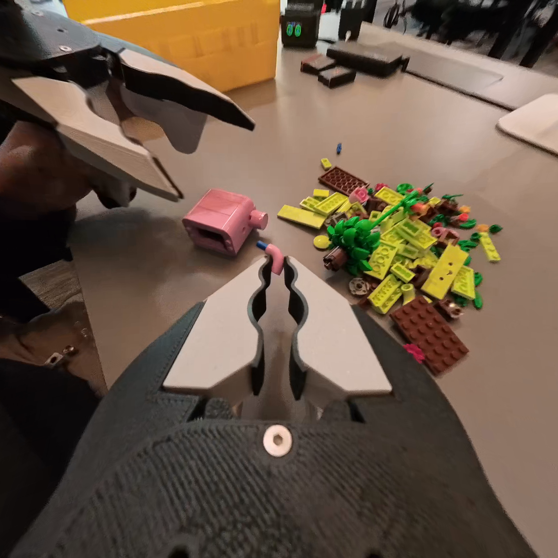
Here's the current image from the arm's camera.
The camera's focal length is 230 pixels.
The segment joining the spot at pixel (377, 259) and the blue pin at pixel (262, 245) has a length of 10.1 cm.
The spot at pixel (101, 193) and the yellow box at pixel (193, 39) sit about 30.5 cm from each other.
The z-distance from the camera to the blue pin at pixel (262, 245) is 15.5 cm.
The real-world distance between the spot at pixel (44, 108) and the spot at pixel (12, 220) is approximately 16.2 cm.
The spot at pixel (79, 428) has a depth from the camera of 16.1 cm.
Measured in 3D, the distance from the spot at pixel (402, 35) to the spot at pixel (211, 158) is 60.2 cm.
